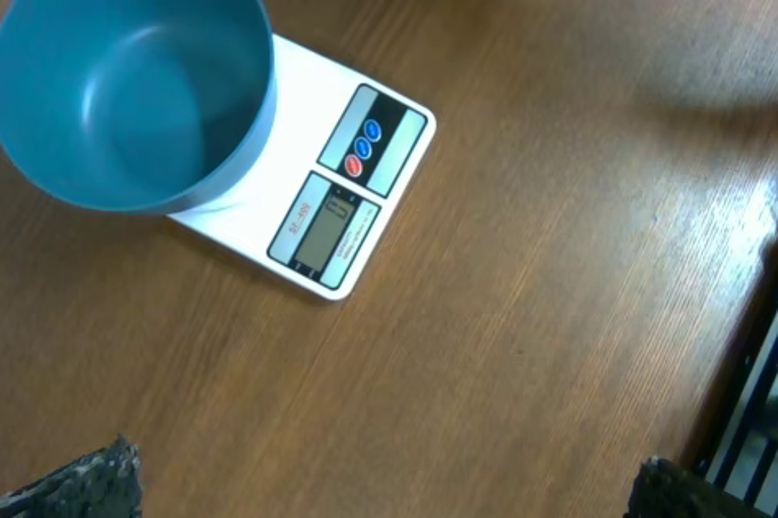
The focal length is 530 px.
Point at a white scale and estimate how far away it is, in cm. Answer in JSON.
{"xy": [303, 214], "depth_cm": 36.6}
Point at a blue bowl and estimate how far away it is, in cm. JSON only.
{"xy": [133, 84], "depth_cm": 36.3}
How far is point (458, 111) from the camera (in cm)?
39.5
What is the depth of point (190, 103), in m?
0.363
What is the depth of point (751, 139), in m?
0.384
